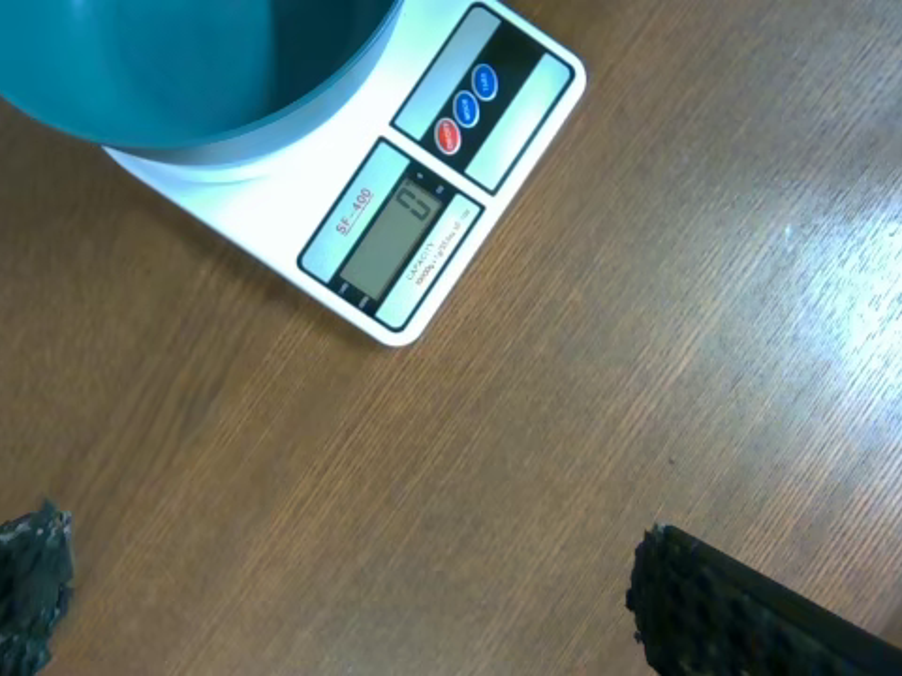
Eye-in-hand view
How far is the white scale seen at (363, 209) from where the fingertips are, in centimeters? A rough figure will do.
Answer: 19 centimeters
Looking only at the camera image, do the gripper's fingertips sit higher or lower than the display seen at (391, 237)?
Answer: lower
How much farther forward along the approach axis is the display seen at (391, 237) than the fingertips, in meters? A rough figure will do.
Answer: 0.19 meters
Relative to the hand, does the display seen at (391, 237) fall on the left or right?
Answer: right
